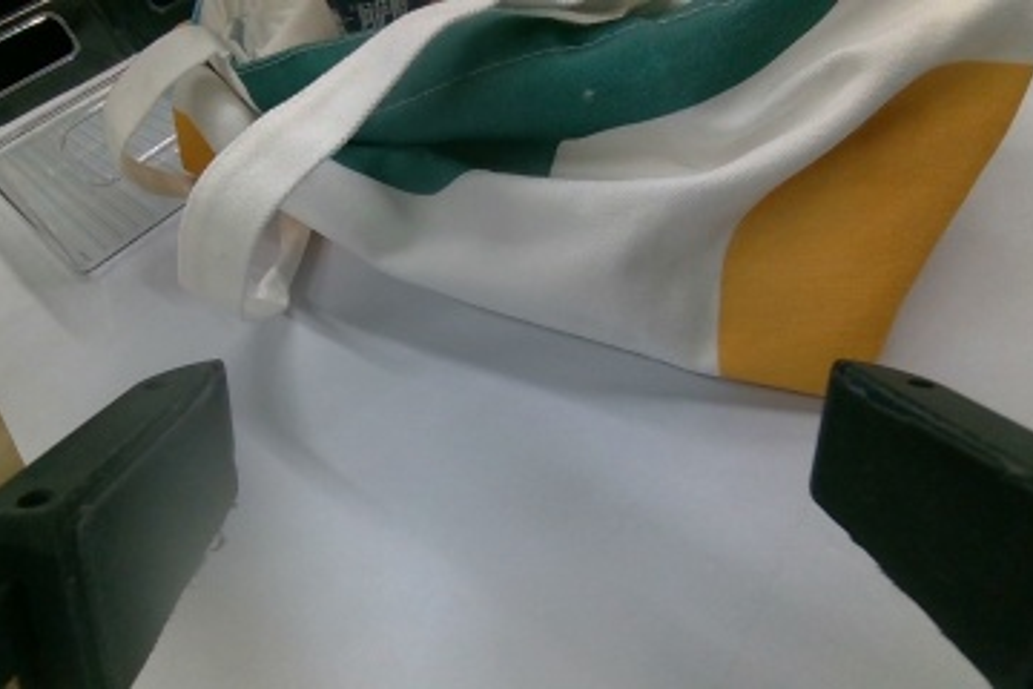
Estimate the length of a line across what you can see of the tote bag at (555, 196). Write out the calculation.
Actual size ≈ 20.5 cm
Edges: (187, 196), (965, 196)
Size in the image = 965 - 187 = 778 px
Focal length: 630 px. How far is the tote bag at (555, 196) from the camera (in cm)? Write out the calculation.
Depth = focal length × actual size / size in the image = 630 × 20.5 / 778 = 16.6 cm
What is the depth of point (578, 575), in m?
0.160
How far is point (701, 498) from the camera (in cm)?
16.6
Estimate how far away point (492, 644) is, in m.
0.154
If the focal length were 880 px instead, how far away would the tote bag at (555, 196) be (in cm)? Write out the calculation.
Depth = focal length × actual size / size in the image = 880 × 20.5 / 778 = 23.2 cm
